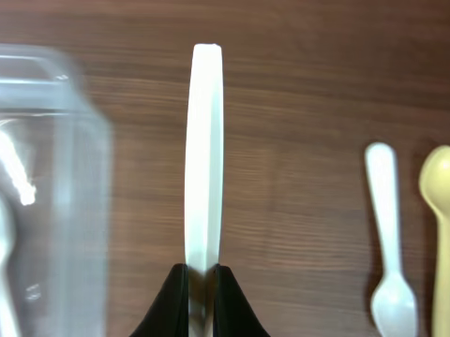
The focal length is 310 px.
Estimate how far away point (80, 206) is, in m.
0.247
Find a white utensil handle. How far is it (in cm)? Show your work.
Pixel: (382, 168)
Endpoints: (380, 143), (386, 274)
Size in the image = √((386 - 380)² + (274 - 143)²) = 131 px
Actual size ≈ 10.6 cm
Distance from the camera = focal length · actual size / size in the image = 310 · 10.6 / 131 = 25.1 cm
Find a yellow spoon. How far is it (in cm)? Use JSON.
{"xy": [442, 179], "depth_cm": 23.8}
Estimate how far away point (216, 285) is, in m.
0.076
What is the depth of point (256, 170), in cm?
24.9
